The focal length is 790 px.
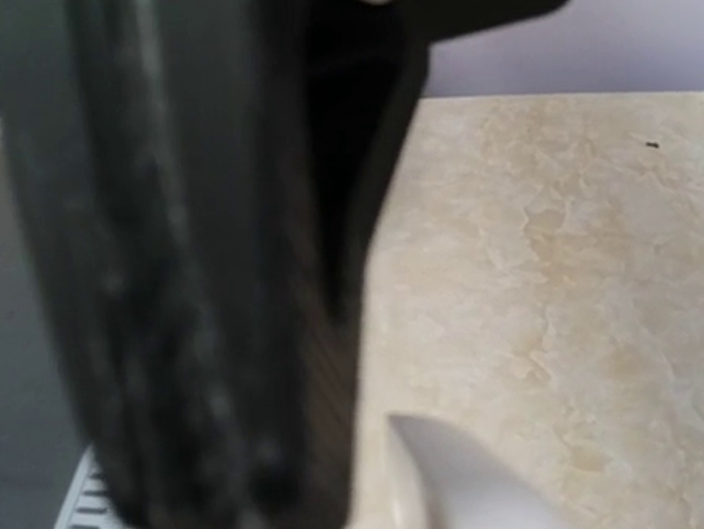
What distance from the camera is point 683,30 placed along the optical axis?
0.68 metres

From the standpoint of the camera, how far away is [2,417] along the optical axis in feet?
1.47

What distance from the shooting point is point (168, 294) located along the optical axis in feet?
0.15

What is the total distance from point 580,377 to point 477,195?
18.6 centimetres

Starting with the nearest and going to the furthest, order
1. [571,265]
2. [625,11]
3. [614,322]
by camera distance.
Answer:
[614,322]
[571,265]
[625,11]

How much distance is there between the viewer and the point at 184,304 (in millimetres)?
45

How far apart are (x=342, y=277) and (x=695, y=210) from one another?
0.53 meters

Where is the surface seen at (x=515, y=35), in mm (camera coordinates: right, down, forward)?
(147, -206, 697)

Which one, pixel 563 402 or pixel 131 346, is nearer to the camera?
pixel 131 346

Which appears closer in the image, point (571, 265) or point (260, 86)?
point (260, 86)

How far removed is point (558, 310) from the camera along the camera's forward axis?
1.547ft

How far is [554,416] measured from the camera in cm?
41.1

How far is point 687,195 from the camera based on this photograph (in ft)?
1.79

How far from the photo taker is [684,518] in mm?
352

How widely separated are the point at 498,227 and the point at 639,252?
0.315ft

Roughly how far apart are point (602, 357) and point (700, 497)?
0.335 feet

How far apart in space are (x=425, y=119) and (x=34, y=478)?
0.43m

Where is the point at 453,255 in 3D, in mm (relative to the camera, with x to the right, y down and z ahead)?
(67, -6, 524)

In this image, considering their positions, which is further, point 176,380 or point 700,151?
point 700,151

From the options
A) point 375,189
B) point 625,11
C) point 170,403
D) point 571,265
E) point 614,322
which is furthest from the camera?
point 625,11

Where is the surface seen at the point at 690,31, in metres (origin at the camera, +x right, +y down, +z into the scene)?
(0.305, -0.209, 0.676)

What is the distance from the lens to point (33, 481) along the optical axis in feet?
1.34

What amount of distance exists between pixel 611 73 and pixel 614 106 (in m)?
0.08
